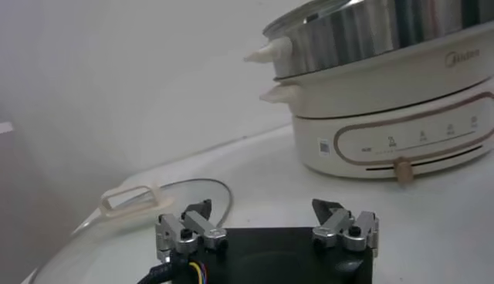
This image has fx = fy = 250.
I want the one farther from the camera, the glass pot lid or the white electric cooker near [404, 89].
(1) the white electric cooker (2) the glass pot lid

2

